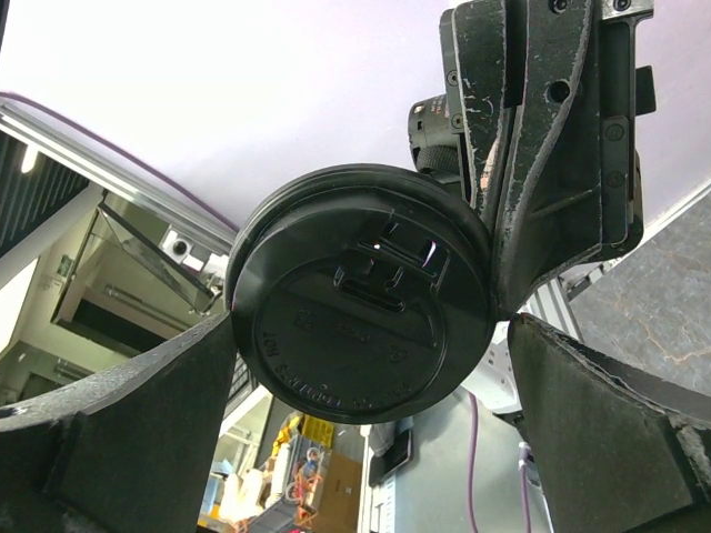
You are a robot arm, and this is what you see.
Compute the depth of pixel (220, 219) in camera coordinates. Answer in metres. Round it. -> 0.85 m, roughly.
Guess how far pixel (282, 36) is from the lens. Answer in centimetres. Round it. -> Around 66 cm.
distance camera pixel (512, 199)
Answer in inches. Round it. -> That's 6 in.
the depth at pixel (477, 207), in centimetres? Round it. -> 16 cm.
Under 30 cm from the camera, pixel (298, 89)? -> No
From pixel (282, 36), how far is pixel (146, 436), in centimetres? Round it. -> Looks like 67 cm.
